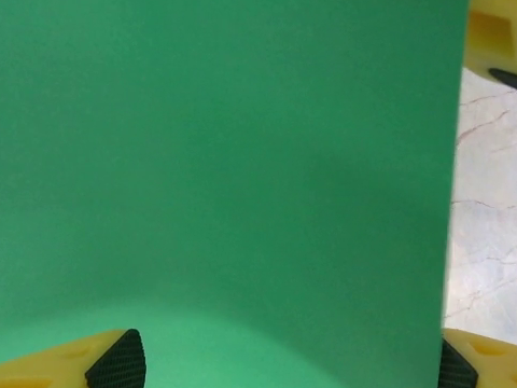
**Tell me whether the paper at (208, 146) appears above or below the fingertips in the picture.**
above

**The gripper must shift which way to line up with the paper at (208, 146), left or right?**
left

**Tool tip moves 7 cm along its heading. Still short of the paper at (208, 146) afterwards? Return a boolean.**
false

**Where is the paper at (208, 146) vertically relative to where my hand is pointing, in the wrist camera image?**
up by 3.4 cm

